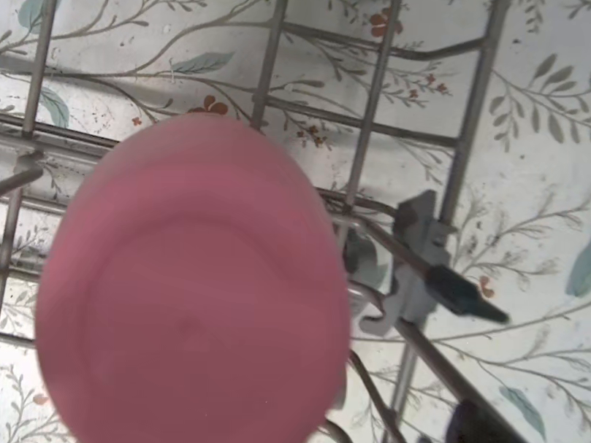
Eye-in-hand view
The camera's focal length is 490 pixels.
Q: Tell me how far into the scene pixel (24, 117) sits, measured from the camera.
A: The distance between the lens and pixel (24, 117) is 20.4 cm.
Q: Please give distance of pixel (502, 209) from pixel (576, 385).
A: Measured point to point, pixel (502, 209) and pixel (576, 385) are 9.1 cm apart.
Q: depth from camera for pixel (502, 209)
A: The estimated depth of pixel (502, 209) from the camera is 25.7 cm.
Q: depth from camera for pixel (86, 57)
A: From the lens, pixel (86, 57) is about 20.5 cm away.
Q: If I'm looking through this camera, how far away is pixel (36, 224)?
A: Along the camera's viewing axis, pixel (36, 224) is 21.5 cm out.
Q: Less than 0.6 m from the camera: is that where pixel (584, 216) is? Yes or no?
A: yes
